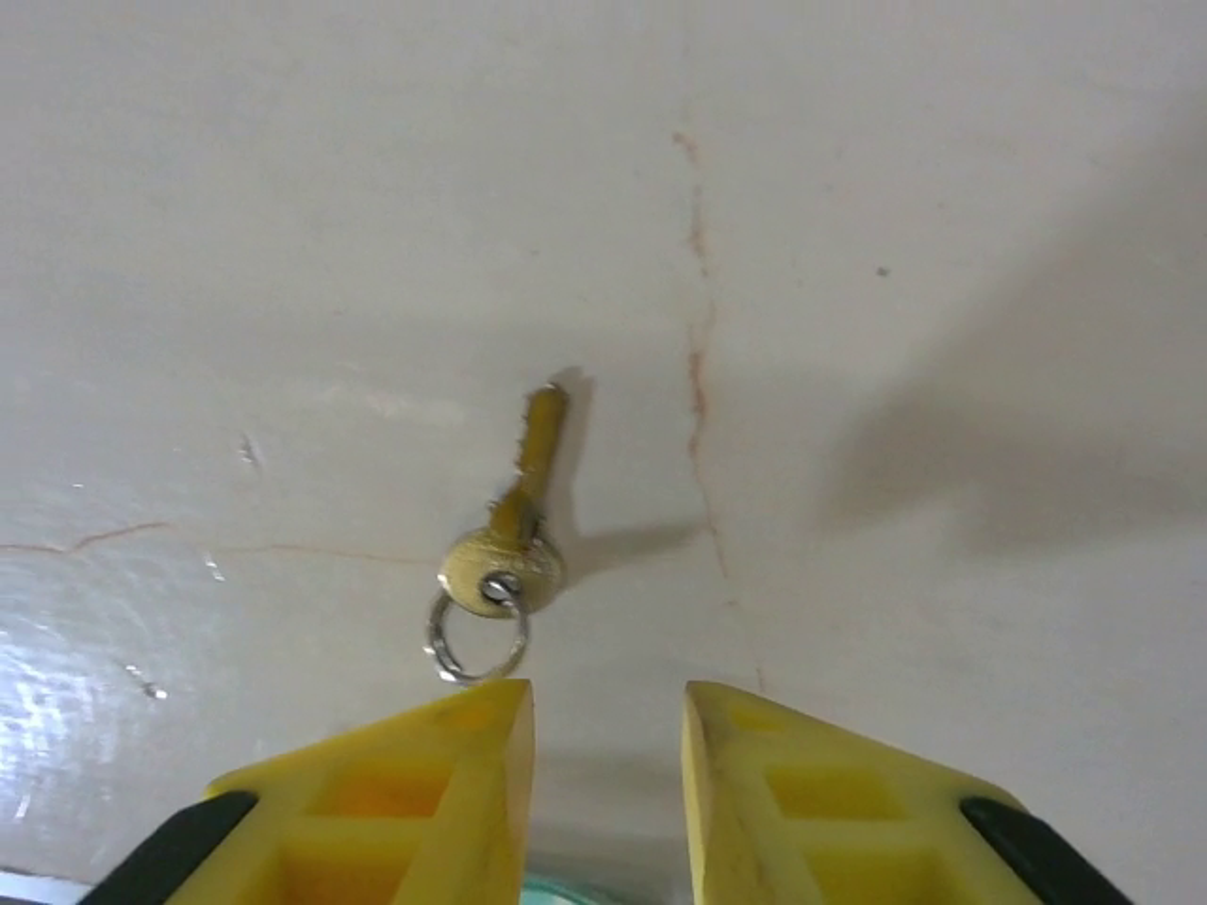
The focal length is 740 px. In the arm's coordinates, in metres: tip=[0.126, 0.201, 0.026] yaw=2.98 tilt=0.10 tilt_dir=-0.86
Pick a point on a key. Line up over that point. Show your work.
Key: pixel (513, 515)
Spot straight below the gripper: (616, 651)
Offset right in the picture: about -0.014 m
Offset up in the picture: about 0.022 m
Picture right, in the arm's axes = (cos(yaw), sin(yaw)) = (cos(2.98), sin(2.98)) = (-0.987, 0.161)
Picture up, in the arm's axes = (-sin(yaw), cos(yaw)) = (-0.161, -0.987)
Move = offset right * picture right + offset up * picture up = -0.014 * (-0.987, 0.161) + 0.022 * (-0.161, -0.987) = (0.010, -0.024) m
Goal = tip + move = (0.126, 0.201) + (0.010, -0.024) = (0.136, 0.177) m
Distance to move = sqrt(0.010^2 + (-0.024)^2) = 0.026 m
Already lined up (within 0.02 m)? 0.026 >= 0.02, so no
